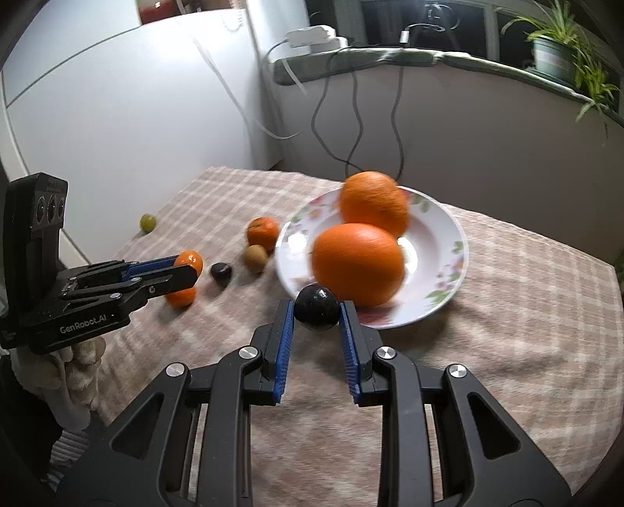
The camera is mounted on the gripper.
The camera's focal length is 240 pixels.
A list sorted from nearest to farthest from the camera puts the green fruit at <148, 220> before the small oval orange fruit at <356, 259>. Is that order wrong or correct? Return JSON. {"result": "wrong"}
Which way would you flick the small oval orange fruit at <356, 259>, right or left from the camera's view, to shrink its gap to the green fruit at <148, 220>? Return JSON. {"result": "left"}
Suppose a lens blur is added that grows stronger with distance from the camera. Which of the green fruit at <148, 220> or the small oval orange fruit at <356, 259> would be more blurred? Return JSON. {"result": "the green fruit"}
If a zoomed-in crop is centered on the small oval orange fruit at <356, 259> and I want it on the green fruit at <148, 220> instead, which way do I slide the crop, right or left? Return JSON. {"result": "left"}
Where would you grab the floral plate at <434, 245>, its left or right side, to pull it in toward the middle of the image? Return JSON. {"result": "left"}
